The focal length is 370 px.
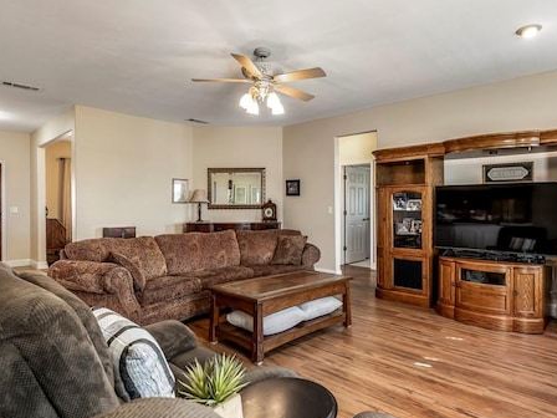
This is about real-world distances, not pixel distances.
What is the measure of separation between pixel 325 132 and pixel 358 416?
5442 mm

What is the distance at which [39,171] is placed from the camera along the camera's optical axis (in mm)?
7668

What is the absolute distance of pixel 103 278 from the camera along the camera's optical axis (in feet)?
11.2

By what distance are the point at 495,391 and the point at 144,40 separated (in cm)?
392

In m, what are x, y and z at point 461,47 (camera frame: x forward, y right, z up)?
(3.40, 1.71, 1.49)

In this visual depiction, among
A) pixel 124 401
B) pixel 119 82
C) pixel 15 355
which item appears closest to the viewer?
pixel 15 355

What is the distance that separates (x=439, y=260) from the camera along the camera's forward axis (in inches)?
162

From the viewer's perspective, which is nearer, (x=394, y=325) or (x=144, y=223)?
(x=394, y=325)

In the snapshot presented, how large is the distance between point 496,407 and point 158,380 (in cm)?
207

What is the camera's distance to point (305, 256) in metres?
4.93

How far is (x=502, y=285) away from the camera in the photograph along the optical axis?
355 centimetres

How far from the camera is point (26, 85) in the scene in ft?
16.1

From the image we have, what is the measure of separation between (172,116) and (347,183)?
3388 millimetres

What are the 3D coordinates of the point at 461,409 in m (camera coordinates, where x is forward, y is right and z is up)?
(2.14, 1.12, -1.22)

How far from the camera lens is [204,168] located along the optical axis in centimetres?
710

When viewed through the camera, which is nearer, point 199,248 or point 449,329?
point 449,329

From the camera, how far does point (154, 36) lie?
340cm

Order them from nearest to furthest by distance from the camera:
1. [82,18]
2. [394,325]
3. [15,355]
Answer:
[15,355]
[82,18]
[394,325]

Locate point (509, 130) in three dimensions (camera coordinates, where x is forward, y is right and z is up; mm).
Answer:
(4129, 2667, 910)

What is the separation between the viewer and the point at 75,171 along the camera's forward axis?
18.6 ft

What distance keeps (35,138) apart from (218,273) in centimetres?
555

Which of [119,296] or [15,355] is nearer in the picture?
[15,355]

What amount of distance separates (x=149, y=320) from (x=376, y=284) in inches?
127
